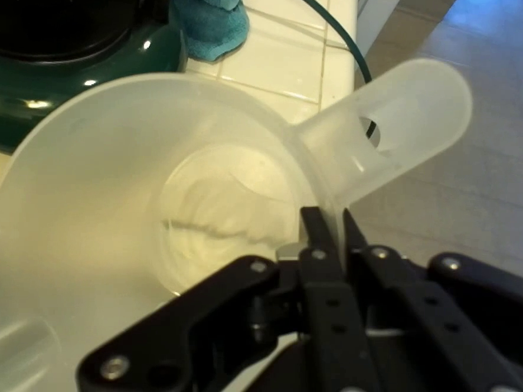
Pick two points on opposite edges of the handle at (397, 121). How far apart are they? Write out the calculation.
Actual size ≈ 5.8 cm
Edges: (318, 168), (465, 82)
Size in pixels = √((465 − 318)² + (168 − 82)²) = 170 px
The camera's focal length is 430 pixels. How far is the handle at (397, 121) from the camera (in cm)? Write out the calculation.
Distance = focal length × actual size ÷ size in pixels = 430 × 5.8 ÷ 170 = 14.7 cm
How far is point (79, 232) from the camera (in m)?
0.199
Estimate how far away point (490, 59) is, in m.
2.089
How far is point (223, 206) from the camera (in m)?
0.203
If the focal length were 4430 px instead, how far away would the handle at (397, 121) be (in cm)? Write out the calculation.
Distance = focal length × actual size ÷ size in pixels = 4430 × 5.8 ÷ 170 = 151.1 cm
